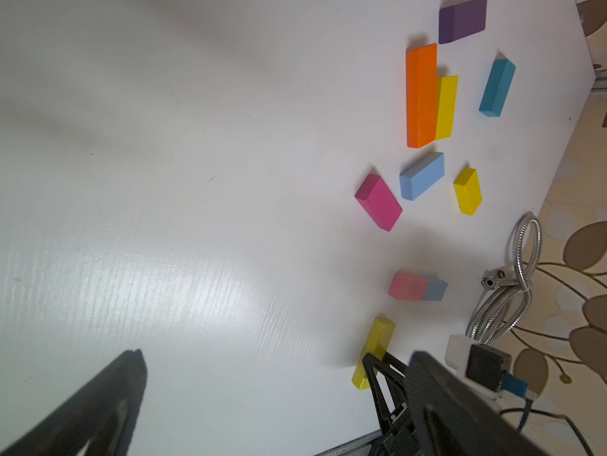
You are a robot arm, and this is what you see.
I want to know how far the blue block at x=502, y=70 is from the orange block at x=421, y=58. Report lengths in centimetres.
About 16.4 cm.

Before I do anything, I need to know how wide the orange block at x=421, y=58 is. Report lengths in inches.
Maybe 1.2 in.

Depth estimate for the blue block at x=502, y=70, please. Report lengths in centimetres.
Roughly 33.4 cm.

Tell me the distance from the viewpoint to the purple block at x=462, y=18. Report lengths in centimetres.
It's about 27.0 cm away.

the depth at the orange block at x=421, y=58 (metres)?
0.256 m.

